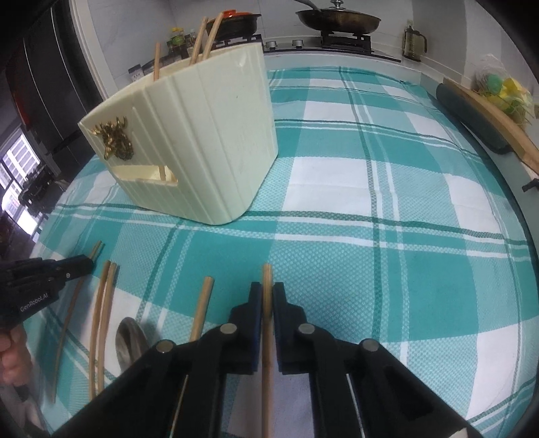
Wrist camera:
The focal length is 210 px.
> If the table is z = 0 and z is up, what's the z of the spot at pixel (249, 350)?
54 millimeters
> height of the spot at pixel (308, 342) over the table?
50 millimeters
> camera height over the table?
131 millimeters
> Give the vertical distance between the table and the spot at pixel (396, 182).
0 millimeters
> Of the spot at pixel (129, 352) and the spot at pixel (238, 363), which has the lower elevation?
the spot at pixel (129, 352)
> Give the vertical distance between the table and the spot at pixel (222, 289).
0 millimeters
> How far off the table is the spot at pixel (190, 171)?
60 millimeters
